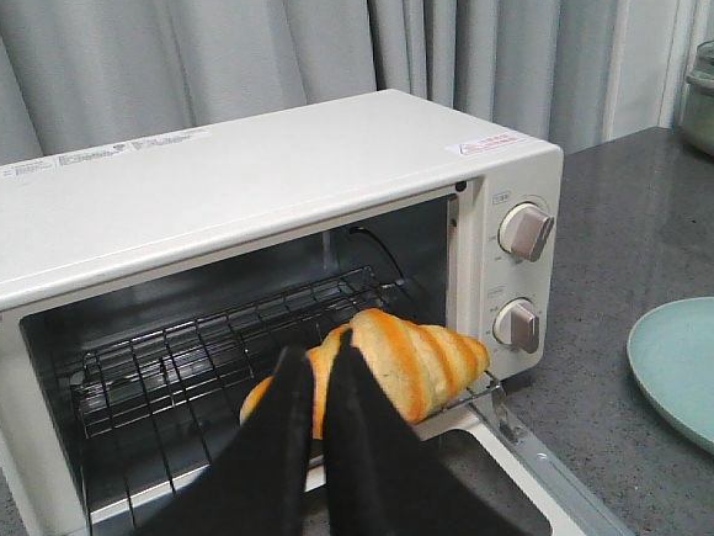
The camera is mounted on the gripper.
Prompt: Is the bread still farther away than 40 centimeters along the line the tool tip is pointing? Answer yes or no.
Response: no

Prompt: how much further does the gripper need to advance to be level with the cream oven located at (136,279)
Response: Roughly 17.1 centimeters ahead of the tips.

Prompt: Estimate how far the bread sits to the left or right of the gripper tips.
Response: 6.0 centimeters to the right, approximately.

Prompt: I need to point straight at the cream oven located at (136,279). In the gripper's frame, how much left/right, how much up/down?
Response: Shift 8.7 centimeters to the left and 6.0 centimeters down.

